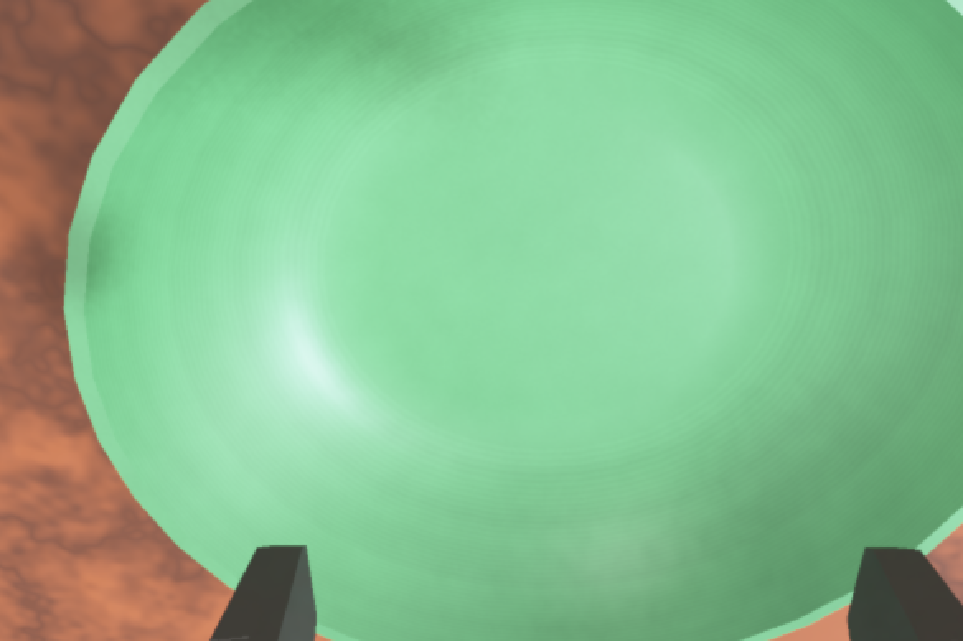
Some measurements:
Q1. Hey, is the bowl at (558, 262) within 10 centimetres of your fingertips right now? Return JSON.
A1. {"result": true}

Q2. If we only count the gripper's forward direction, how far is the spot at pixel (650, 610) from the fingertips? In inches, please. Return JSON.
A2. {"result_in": 2}

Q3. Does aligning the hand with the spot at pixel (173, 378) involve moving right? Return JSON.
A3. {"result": false}

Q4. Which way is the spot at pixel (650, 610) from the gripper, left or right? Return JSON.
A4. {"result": "right"}

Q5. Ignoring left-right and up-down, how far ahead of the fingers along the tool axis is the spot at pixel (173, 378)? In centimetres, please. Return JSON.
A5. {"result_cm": 5}

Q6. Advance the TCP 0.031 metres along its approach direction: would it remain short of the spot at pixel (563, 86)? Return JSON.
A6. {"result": true}

